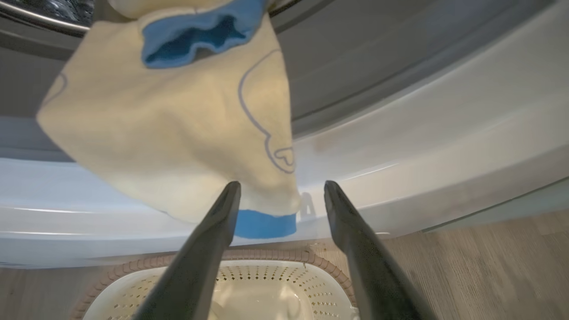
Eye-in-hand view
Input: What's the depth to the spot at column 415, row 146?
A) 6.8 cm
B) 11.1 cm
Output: B
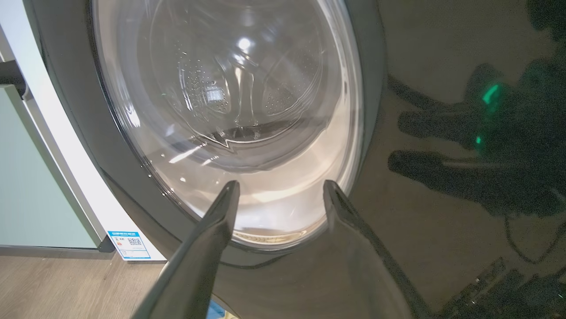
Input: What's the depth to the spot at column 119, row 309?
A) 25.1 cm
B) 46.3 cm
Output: B
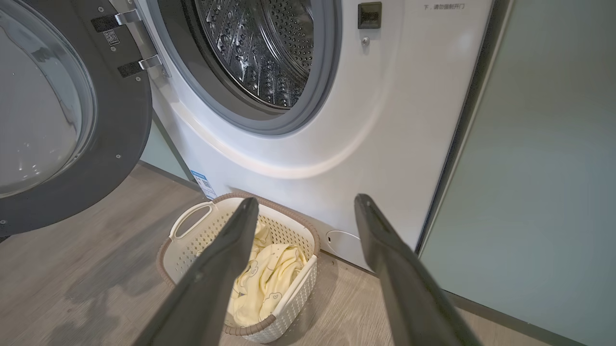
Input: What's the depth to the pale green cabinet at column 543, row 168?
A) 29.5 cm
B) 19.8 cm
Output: B
